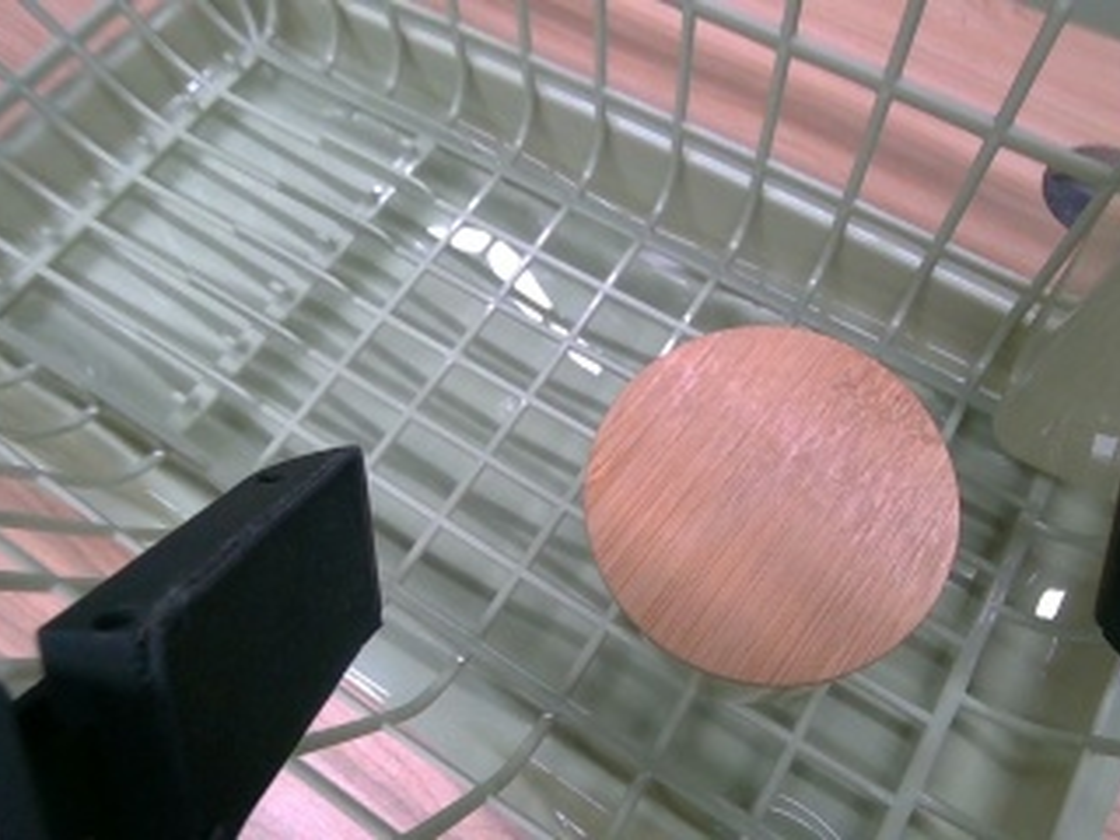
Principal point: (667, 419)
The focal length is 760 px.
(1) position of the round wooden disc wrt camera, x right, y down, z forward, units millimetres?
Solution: (20, 11, 140)
